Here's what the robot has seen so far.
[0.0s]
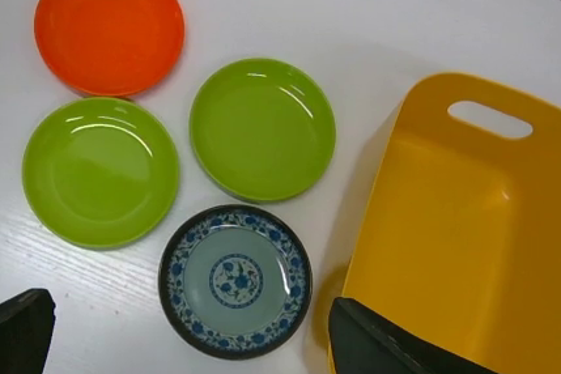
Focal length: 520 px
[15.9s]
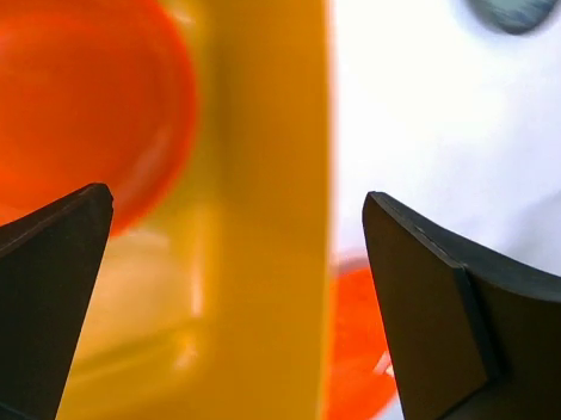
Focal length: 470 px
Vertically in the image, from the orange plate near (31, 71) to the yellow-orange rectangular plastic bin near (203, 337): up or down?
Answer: down
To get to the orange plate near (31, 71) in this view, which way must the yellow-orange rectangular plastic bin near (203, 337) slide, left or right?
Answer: left
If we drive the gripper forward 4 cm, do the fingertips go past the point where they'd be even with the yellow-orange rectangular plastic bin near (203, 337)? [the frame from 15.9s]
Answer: yes
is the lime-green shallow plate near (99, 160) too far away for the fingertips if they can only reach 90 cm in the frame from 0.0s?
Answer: no
